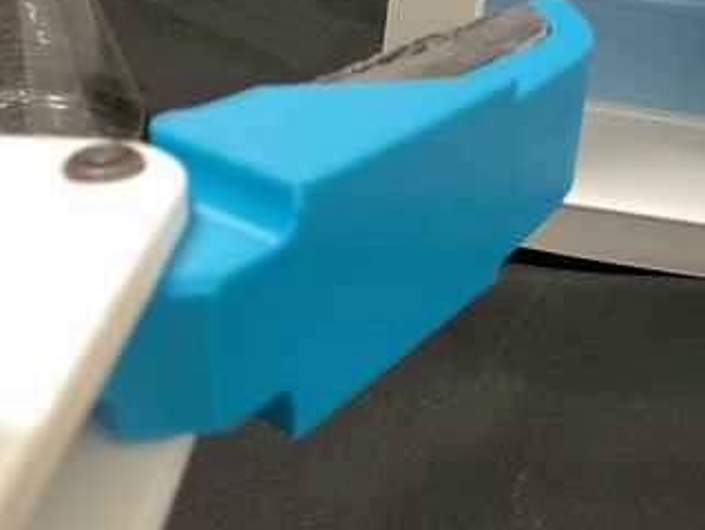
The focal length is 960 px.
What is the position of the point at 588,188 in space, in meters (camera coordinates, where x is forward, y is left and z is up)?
(0.374, -0.094, 0.030)

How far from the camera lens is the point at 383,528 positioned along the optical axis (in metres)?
0.290

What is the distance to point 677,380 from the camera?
0.340m

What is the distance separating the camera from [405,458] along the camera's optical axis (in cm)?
30.9

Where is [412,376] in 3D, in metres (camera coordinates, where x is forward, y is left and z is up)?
(0.334, -0.021, -0.038)

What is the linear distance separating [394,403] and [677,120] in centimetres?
19.6

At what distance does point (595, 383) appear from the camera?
0.337 meters

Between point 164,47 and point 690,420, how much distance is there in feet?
1.035

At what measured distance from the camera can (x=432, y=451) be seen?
0.312 meters

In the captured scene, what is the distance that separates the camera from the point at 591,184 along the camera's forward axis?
0.376m

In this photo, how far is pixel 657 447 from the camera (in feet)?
1.042

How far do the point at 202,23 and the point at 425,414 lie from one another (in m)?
0.282

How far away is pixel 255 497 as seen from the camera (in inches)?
11.69

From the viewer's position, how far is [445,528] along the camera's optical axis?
0.955ft

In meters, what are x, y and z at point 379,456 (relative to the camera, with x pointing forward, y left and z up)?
(0.309, -0.009, -0.060)
